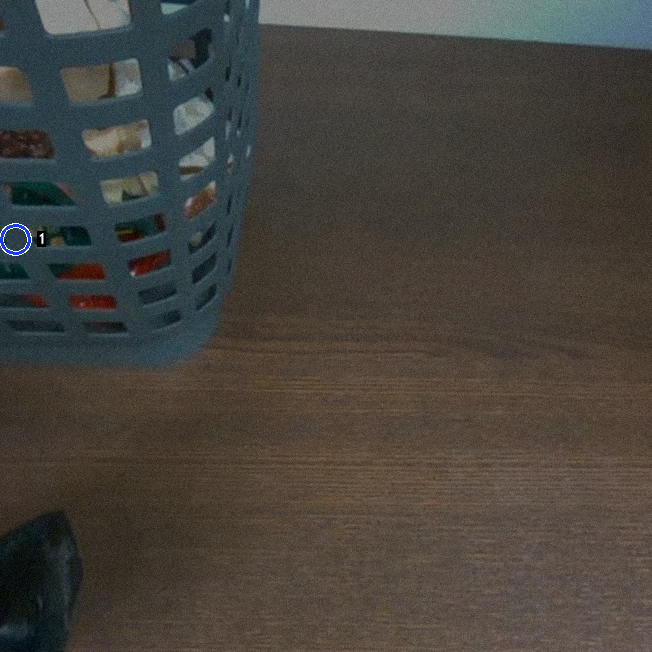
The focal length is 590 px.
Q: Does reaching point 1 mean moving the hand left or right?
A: left
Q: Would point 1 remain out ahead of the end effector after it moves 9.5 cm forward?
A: yes
